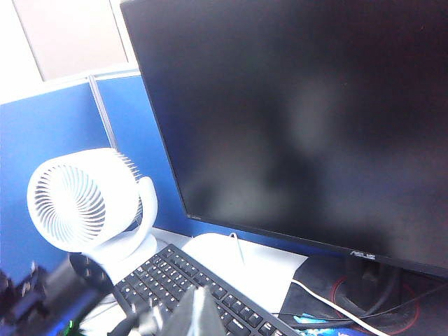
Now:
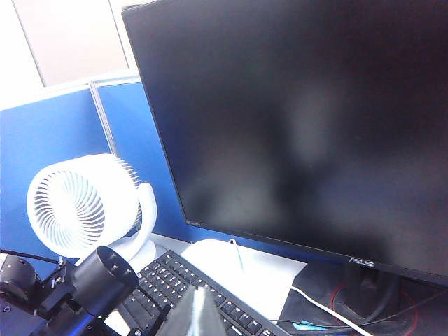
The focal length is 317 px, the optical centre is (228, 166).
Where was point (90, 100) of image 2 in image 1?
[90, 94]
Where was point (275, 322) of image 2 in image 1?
[276, 315]
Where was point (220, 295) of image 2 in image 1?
[221, 289]
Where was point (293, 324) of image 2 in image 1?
[294, 317]
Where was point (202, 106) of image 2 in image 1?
[202, 99]
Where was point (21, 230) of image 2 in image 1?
[22, 225]
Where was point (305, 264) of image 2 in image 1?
[306, 258]
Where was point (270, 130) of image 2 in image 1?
[271, 123]
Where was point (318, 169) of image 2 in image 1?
[319, 162]
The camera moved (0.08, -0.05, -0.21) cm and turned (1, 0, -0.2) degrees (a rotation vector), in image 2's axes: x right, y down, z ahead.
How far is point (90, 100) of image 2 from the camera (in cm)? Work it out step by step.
Same point in image 1: (90, 94)
Lens distortion: small
Corrected for the turn = (90, 94) rotated by (-1, 0, 0.2) degrees = (91, 99)
Disparity in x = 91 - 90 = 1 px, too small to triangulate
Estimated depth ~ 81.5 cm
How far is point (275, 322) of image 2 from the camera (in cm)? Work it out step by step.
Same point in image 1: (276, 315)
Lens distortion: small
Corrected for the turn = (276, 315) rotated by (-1, 0, 0.2) degrees = (276, 322)
Disparity in x = 276 - 275 = 1 px, too small to triangulate
Estimated depth ~ 49.2 cm
